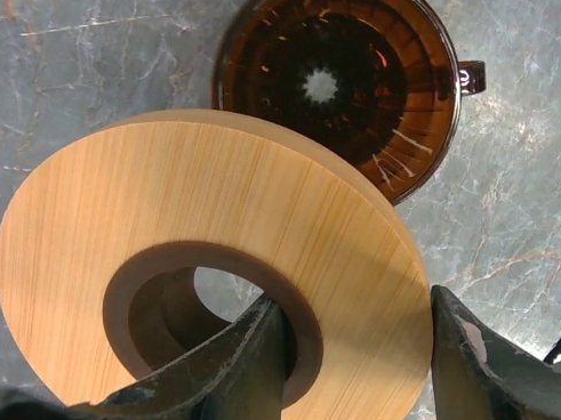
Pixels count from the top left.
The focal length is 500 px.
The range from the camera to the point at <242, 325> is 11.1 cm.
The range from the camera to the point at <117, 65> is 28.3 cm.
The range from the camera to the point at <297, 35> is 23.5 cm.
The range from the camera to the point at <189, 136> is 11.5 cm.
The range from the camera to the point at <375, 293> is 12.2 cm.
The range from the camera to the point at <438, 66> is 21.1 cm.
